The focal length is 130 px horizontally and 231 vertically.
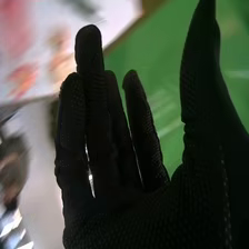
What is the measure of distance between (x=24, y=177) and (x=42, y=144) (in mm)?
537

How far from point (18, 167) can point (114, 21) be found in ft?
8.257

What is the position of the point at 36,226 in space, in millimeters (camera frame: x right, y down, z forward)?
(-1958, 1262, 2721)

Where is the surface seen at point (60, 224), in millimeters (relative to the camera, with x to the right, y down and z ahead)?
(-1404, 1218, 2688)

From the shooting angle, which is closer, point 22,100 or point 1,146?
point 22,100

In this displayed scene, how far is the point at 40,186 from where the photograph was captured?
2626 millimetres

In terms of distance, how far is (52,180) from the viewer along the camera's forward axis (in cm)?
262.7

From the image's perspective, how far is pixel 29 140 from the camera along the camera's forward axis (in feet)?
8.322

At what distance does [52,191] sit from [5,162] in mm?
887

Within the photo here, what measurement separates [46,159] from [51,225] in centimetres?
82.1

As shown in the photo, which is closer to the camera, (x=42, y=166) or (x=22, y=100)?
(x=22, y=100)

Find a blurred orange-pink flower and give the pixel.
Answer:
(21, 79)

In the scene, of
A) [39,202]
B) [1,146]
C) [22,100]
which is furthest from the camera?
[39,202]

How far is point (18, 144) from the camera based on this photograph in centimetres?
208.9

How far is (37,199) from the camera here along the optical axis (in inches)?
104.62

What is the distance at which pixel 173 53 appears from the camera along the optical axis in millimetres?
486

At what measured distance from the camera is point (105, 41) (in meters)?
0.339

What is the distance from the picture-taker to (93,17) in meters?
0.228
